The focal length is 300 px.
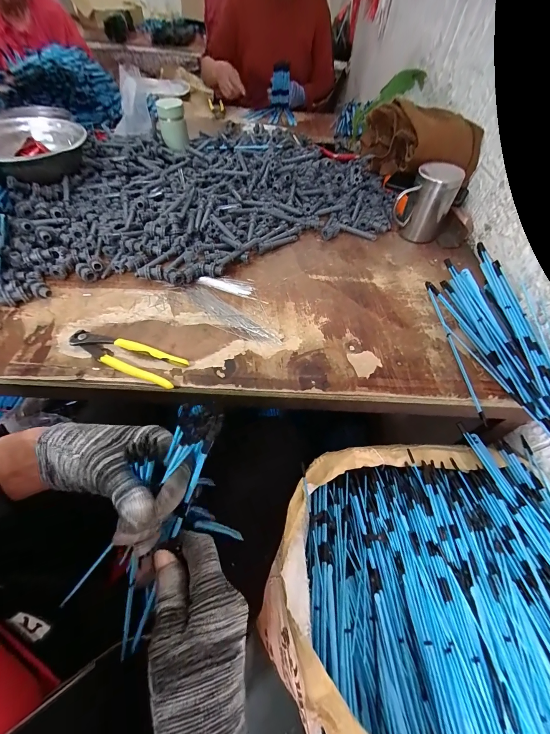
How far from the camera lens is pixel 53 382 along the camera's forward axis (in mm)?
389

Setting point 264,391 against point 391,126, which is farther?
point 391,126

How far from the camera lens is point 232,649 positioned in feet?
0.667

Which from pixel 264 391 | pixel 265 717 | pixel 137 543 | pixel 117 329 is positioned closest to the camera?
pixel 137 543

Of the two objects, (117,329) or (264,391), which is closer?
(264,391)

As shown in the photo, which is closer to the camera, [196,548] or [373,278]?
[196,548]

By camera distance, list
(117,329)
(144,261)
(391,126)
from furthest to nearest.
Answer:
(391,126) > (144,261) > (117,329)

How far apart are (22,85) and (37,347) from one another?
0.876m

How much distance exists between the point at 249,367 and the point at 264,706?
0.961 metres

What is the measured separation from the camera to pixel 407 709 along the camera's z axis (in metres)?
0.297

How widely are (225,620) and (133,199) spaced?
0.699 metres

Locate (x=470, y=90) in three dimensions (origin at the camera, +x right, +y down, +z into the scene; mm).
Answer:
(439, -622, 665)

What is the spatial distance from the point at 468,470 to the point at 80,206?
818 millimetres

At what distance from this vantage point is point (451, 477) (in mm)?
409

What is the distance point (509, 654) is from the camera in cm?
29.3

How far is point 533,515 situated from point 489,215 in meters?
0.524

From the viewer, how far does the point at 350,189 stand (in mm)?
675

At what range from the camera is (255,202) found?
0.641 m

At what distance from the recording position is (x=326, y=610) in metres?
0.343

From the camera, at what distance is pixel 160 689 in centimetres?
18.7

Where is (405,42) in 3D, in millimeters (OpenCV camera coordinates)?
(448, -1118, 1018)

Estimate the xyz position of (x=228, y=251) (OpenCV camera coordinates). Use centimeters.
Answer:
(-8.5, -21.1, 53.8)

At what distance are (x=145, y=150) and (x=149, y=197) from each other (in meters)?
0.212
